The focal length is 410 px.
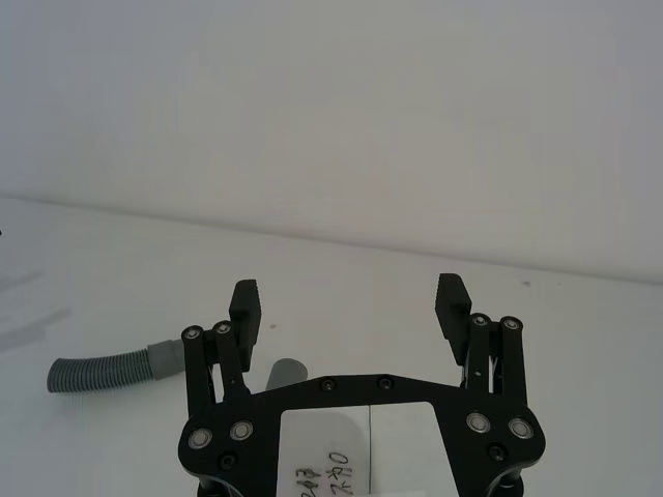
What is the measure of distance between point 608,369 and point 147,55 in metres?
0.511

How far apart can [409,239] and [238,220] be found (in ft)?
0.661

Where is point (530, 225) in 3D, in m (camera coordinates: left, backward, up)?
(-0.200, -0.410, 0.024)

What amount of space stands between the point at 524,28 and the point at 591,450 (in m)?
0.322

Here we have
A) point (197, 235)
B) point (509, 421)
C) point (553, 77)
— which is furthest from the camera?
point (197, 235)

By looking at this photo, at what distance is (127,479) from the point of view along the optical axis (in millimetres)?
239

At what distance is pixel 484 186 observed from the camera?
15.64 inches

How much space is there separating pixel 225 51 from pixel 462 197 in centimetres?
27.1

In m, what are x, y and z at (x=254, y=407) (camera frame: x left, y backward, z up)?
(0.022, -0.112, -0.044)

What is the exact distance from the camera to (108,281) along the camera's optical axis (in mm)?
386

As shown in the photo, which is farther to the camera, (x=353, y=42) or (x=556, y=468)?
(x=353, y=42)

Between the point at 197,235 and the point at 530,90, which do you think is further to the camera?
the point at 197,235

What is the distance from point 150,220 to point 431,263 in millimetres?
330

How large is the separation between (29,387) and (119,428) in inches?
3.20

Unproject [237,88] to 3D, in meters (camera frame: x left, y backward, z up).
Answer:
(0.095, -0.403, 0.159)

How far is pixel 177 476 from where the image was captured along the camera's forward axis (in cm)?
24.2

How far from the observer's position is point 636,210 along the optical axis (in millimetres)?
386

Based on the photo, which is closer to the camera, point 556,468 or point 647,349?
point 556,468

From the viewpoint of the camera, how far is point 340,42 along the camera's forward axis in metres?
0.360

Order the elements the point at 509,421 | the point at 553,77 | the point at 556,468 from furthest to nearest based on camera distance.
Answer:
1. the point at 553,77
2. the point at 556,468
3. the point at 509,421

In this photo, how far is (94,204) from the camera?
526 mm

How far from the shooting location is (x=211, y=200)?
48.0cm

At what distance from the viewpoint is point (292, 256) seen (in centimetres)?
43.5
